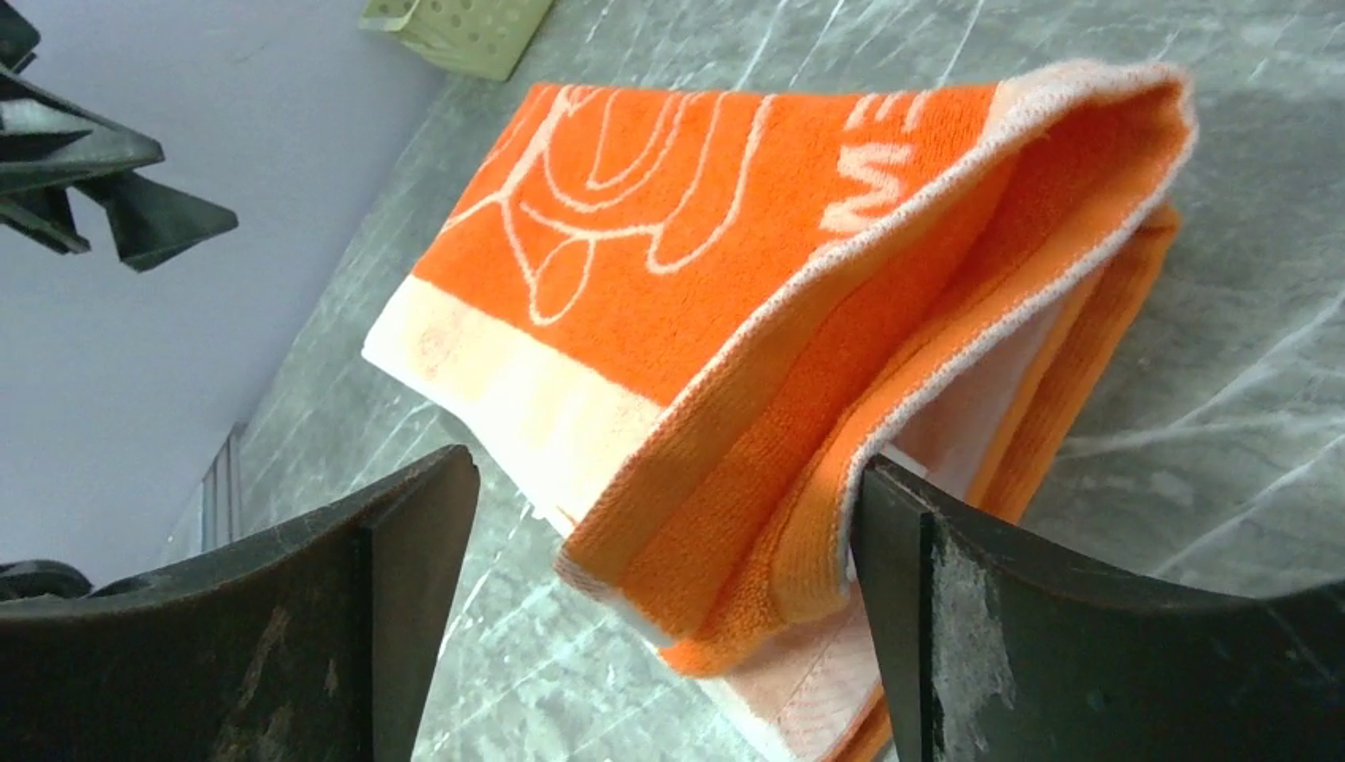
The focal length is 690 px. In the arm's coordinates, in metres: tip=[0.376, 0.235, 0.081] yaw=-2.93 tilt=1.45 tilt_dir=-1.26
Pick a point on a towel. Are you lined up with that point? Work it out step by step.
Towel: pixel (744, 286)
Going straight down, the gripper lands at: (658, 464)
Offset right in the picture ≈ -0.009 m (measured parallel to the ground, though from here the point appears right of the landing spot)
Offset up in the picture ≈ 0.083 m
Picture right, in the arm's axes = (cos(yaw), sin(yaw)) = (cos(-2.93), sin(-2.93)) = (-0.978, -0.210)
Picture up, in the arm's axes = (-sin(yaw), cos(yaw)) = (0.210, -0.978)
Move = offset right × picture right + offset up × picture up = -0.009 × (-0.978, -0.210) + 0.083 × (0.210, -0.978) = (0.026, -0.079) m
Goal = tip + move = (0.376, 0.235) + (0.026, -0.079) = (0.402, 0.156) m
Distance to move = √(0.026² + (-0.079)²) = 0.083 m
Lined up (within 0.02 m)? 0.083 ≥ 0.02, so no
